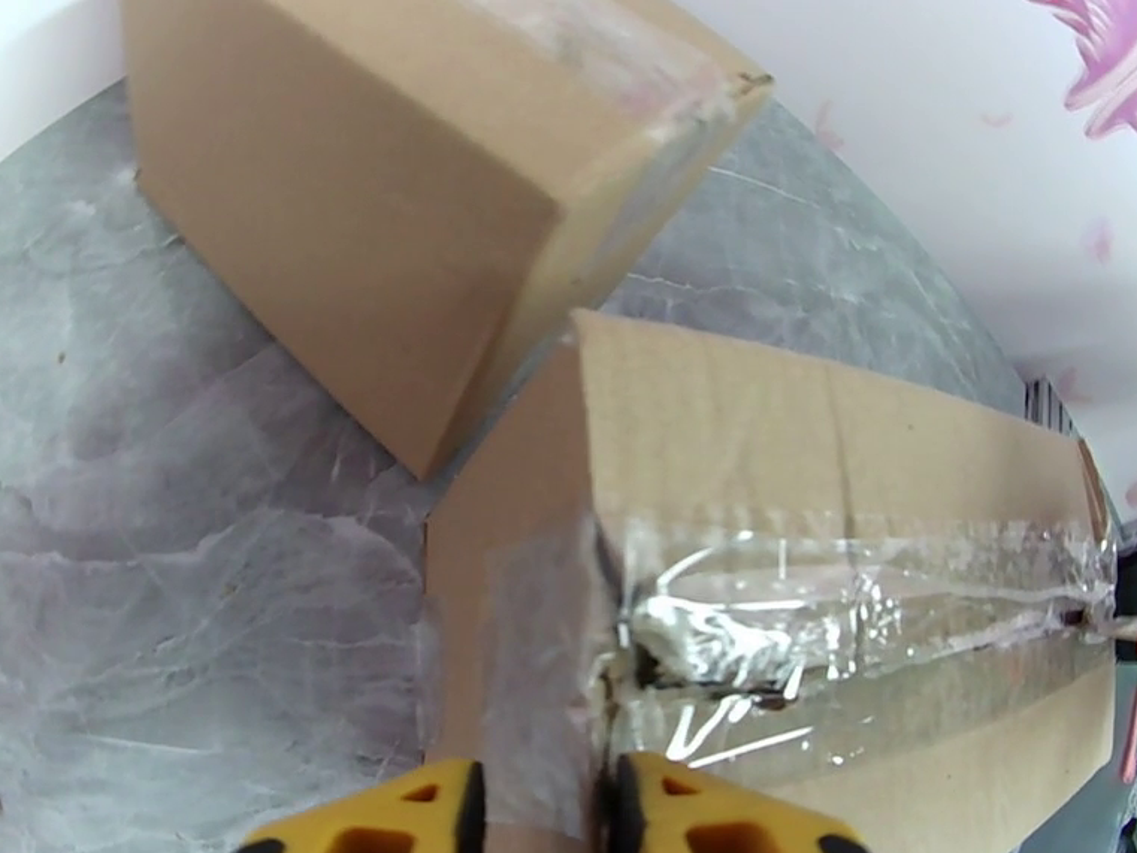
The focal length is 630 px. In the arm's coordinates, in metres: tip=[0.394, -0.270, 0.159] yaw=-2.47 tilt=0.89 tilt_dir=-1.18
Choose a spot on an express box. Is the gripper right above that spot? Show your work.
Express box: pixel (807, 448)
Where the gripper would land: (435, 728)
Error right in the picture ≈ 0.057 m
Error up in the picture ≈ 0.063 m
Picture right, in the arm's axes = (cos(yaw), sin(yaw)) = (cos(-2.47), sin(-2.47)) = (-0.783, -0.622)
Picture up, in the arm's axes = (-sin(yaw), cos(yaw)) = (0.622, -0.783)
Move = error right × picture right + error up × picture up = 0.057 × (-0.783, -0.622) + 0.063 × (0.622, -0.783) = (-0.005, -0.085) m
Target = tip + move = (0.394, -0.270) + (-0.005, -0.085) = (0.389, -0.355) m
Length of the move = √((-0.005)² + (-0.085)²) = 0.085 m
Lined up (within 0.02 m)? 0.085 ≥ 0.02, so no
